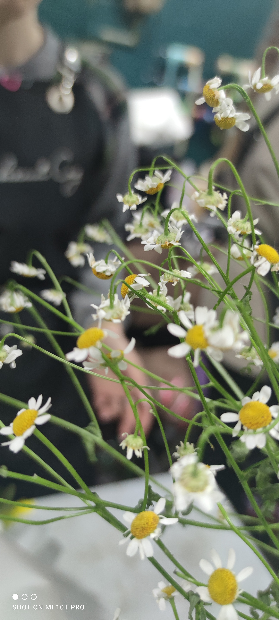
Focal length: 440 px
**Question:** Going by actual dimensions, which is the bigger object here, the white daisy flower near (145,529) or the blurred metal fixture near (66,84)?
**Answer:** The blurred metal fixture

**Question:** How far is the white daisy flower near (145,529) away from the yellow disc floret near (222,586) in metres?
**Answer:** About 0.023 metres

**Question:** Tell me: the blurred metal fixture near (66,84) or the yellow disc floret near (222,586), which is nearer the camera?
**Answer:** The yellow disc floret

